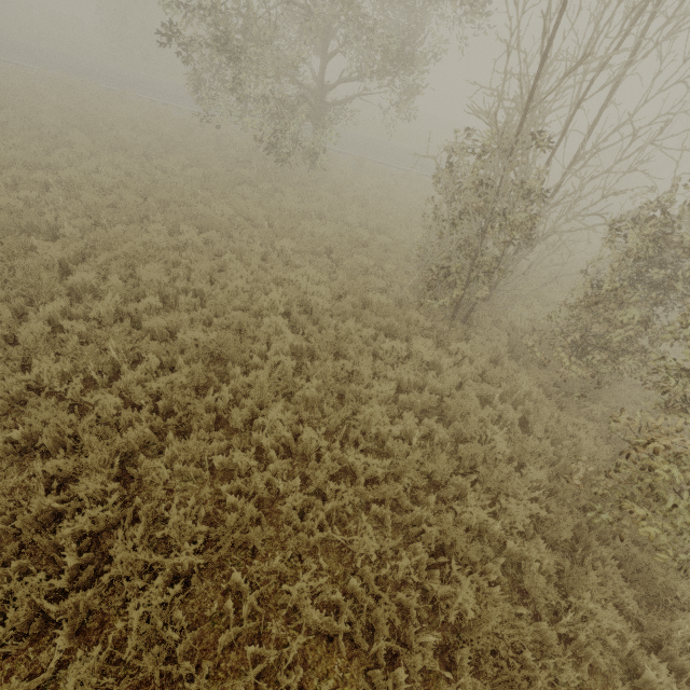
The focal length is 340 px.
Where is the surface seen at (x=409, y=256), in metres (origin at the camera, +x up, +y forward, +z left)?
(3.03, 11.76, -2.19)

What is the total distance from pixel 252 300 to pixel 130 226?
13.8ft

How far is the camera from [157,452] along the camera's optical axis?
16.6ft

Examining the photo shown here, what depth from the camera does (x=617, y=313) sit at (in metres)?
6.31

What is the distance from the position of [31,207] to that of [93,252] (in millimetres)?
2868

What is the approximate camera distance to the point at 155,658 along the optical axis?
348 centimetres

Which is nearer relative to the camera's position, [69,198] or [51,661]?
[51,661]

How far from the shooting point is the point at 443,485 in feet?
18.5

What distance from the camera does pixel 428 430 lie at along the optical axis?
251 inches

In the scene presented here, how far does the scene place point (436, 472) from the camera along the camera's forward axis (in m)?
5.52

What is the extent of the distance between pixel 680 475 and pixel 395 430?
3492 millimetres

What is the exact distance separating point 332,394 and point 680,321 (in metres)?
5.27

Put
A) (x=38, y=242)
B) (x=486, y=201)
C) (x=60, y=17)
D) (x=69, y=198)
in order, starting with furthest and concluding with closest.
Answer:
1. (x=60, y=17)
2. (x=69, y=198)
3. (x=38, y=242)
4. (x=486, y=201)

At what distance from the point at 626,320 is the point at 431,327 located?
3.83 m

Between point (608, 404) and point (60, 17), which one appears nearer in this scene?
point (608, 404)

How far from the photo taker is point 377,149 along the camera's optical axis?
22.8 meters

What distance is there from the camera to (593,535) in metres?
5.09

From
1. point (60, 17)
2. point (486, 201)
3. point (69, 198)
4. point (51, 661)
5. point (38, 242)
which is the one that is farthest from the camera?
point (60, 17)

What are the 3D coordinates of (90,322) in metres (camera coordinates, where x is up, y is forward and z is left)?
(0.40, 6.23, 4.61)

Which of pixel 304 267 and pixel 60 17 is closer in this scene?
pixel 304 267

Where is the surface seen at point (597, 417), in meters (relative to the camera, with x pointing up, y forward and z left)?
(-1.57, 7.45, -5.46)

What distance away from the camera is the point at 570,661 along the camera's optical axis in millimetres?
4191

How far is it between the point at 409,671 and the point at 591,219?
24903mm
